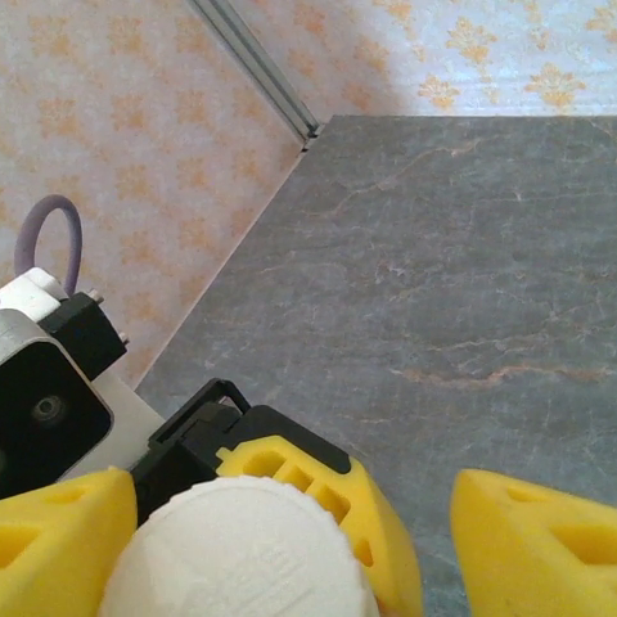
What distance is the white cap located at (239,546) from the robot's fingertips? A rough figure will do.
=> 0.02 m
